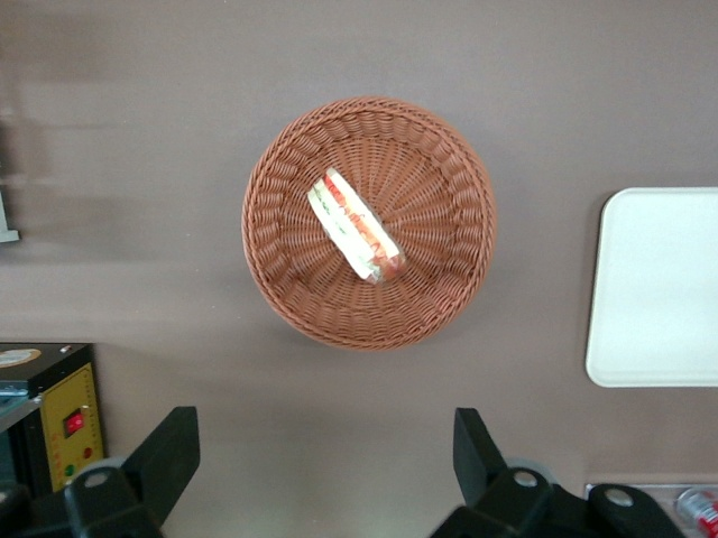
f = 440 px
left or right to line up w/ the round reddish-brown basket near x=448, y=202? Use a full sentence.

With respect to the fingers, the round reddish-brown basket is located on the right.

What is the lateral distance, with direction, from the gripper tips to the sandwich? Use a full sentence.

The left/right gap between the gripper fingers and the sandwich measures 0.8 cm right.

Please tell me the depth of the round reddish-brown basket as seen from the camera. Use a full sentence.

The estimated depth of the round reddish-brown basket from the camera is 53.6 cm.

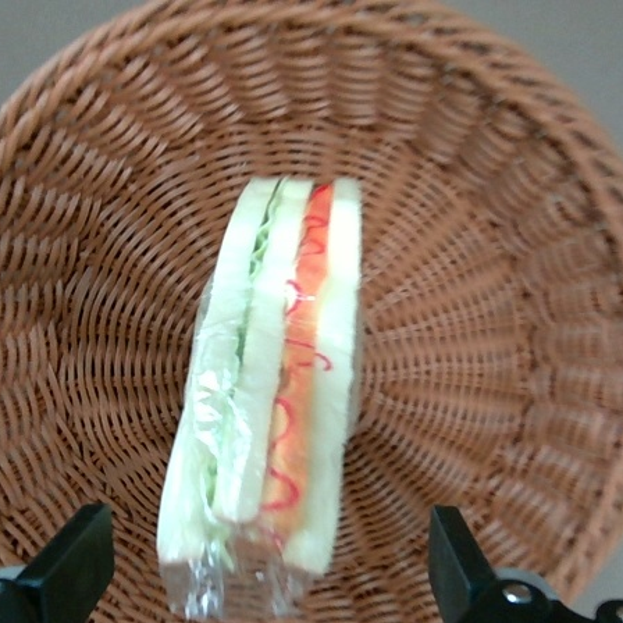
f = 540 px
left or right to line up w/ the basket near x=534, y=278? Use a full sentence.

With respect to the fingers, the basket near x=534, y=278 is located on the right.

Please tell me the depth of the wrapped sandwich near x=270, y=376 as seen from the camera. Use a full sentence.

The estimated depth of the wrapped sandwich near x=270, y=376 from the camera is 16.4 cm.

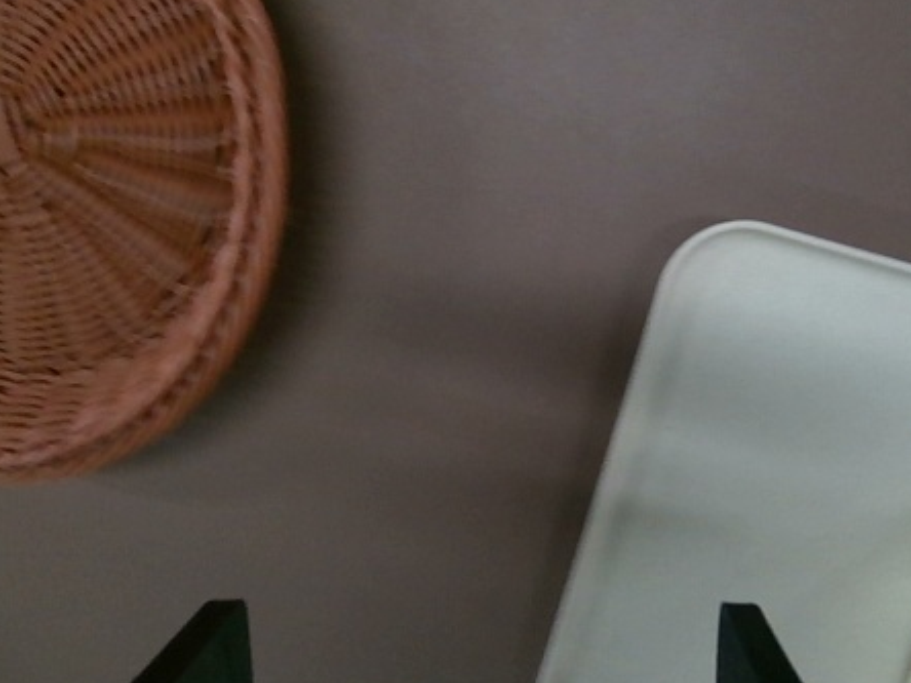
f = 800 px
left or right to line up w/ the basket near x=33, y=185? Use a full sentence.

With respect to the fingers, the basket near x=33, y=185 is located on the left.

Please tell me the depth of the basket near x=33, y=185 as seen from the camera. Use a full sentence.

The estimated depth of the basket near x=33, y=185 from the camera is 34.3 cm.

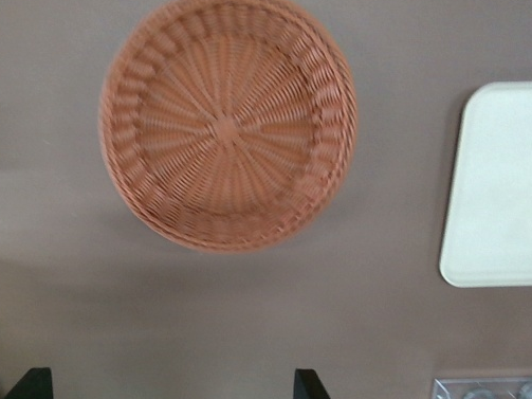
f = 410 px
left or right to line up w/ the basket near x=227, y=115? Use a full sentence.

With respect to the fingers, the basket near x=227, y=115 is located on the right.

Please tell me the depth of the basket near x=227, y=115 as seen from the camera. Use a full sentence.

The estimated depth of the basket near x=227, y=115 from the camera is 50.0 cm.

